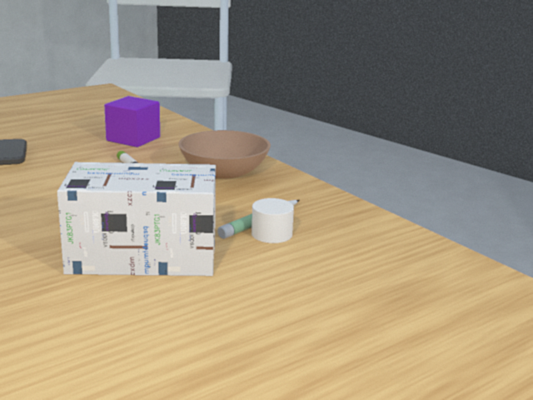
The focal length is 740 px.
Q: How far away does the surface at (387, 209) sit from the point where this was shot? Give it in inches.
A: 102.0
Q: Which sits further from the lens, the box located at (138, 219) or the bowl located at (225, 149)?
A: bowl
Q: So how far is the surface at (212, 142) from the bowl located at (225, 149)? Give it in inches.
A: 0.7
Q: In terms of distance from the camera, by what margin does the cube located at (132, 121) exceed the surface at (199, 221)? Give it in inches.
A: 12.0
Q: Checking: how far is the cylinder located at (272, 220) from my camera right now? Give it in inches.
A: 25.9
